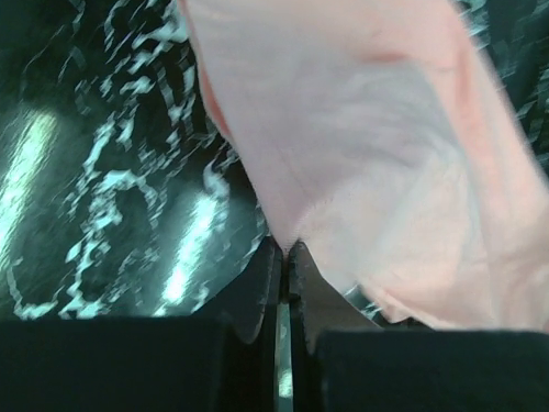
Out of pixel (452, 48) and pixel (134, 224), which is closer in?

pixel (134, 224)

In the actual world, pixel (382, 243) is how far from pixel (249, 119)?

about 17.8 cm

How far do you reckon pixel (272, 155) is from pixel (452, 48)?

about 22.0 cm

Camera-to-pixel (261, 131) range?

about 38.2 cm

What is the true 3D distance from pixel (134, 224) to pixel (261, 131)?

about 13.5 cm

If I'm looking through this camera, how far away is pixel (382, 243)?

about 42.4 cm

